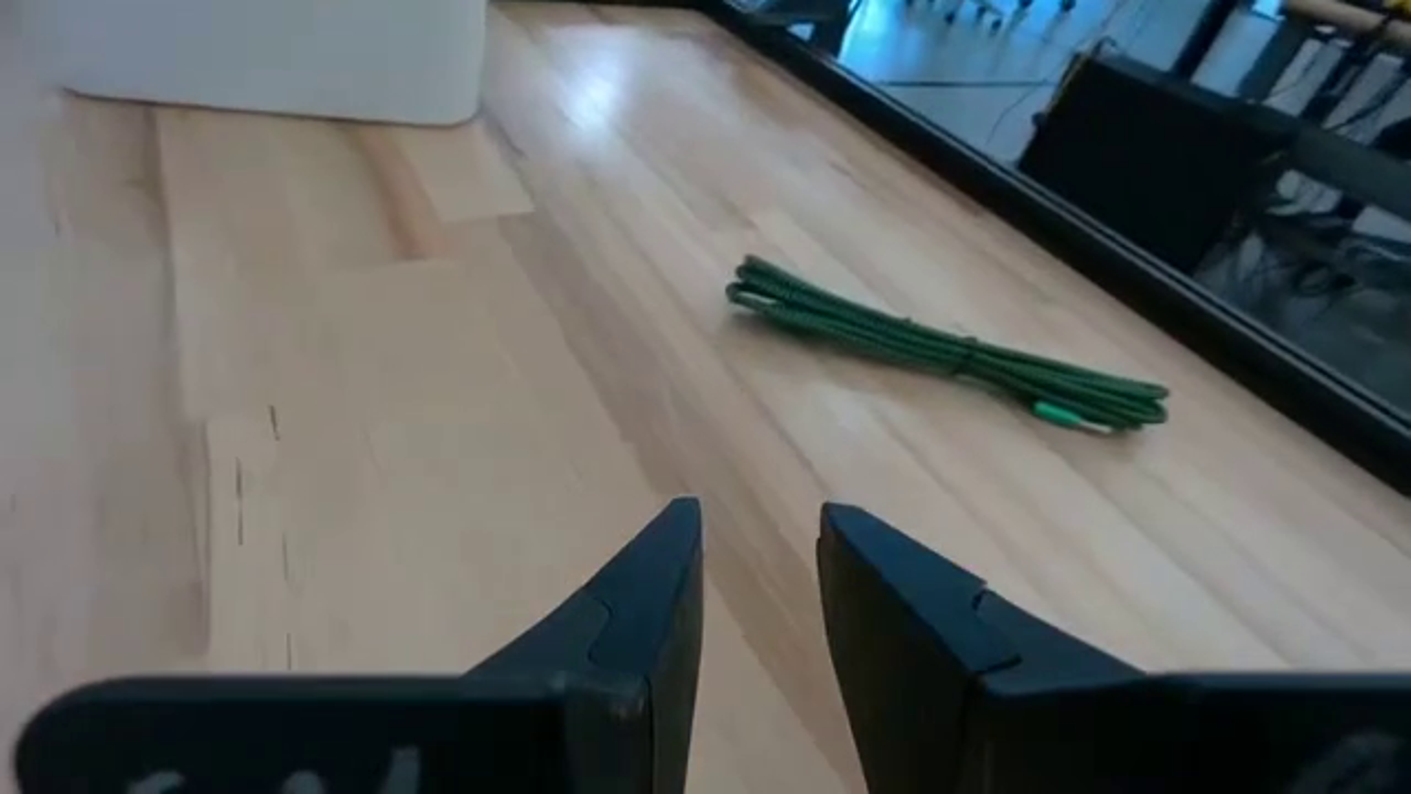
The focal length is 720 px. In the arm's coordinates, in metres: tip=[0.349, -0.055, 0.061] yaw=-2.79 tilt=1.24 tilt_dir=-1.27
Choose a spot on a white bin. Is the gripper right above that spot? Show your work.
White bin: at (349, 58)
Where the gripper would land: (691, 745)
Error right in the picture: about -0.163 m
Error up in the picture: about 0.260 m
Picture right, in the arm's axes = (cos(yaw), sin(yaw)) = (cos(-2.79), sin(-2.79)) = (-0.939, -0.344)
Picture up, in the arm's axes = (-sin(yaw), cos(yaw)) = (0.344, -0.939)
Move = error right * picture right + error up * picture up = -0.163 * (-0.939, -0.344) + 0.260 * (0.344, -0.939) = (0.242, -0.188) m
Target = tip + move = (0.349, -0.055) + (0.242, -0.188) = (0.591, -0.243) m
Length of the move = sqrt(0.242^2 + (-0.188)^2) = 0.306 m
Lined up (within 0.02 m)? 0.306 >= 0.02, so no
